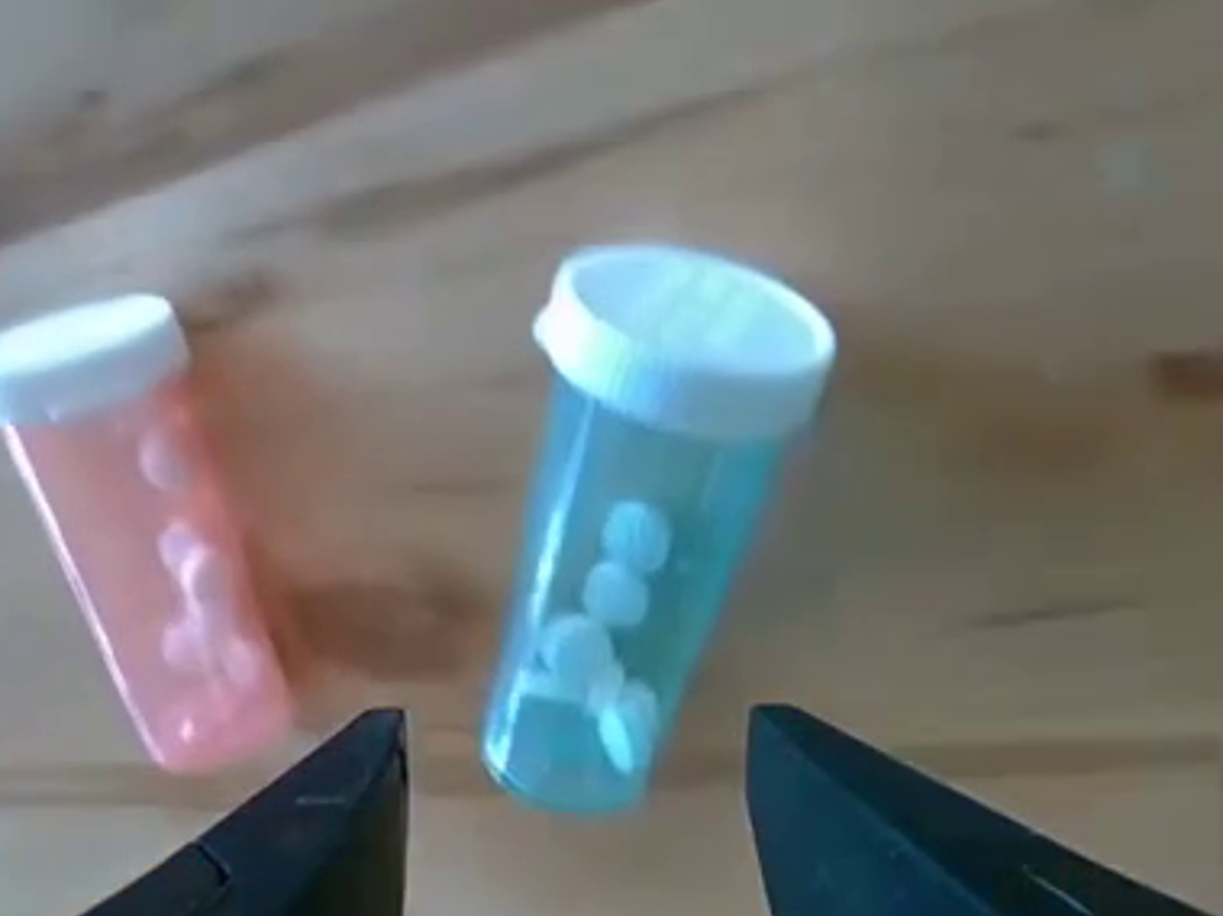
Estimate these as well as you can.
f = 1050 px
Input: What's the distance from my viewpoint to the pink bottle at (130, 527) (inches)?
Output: around 5.6in
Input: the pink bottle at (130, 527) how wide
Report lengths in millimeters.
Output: around 25mm
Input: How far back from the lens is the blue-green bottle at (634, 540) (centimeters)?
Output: around 10.7cm
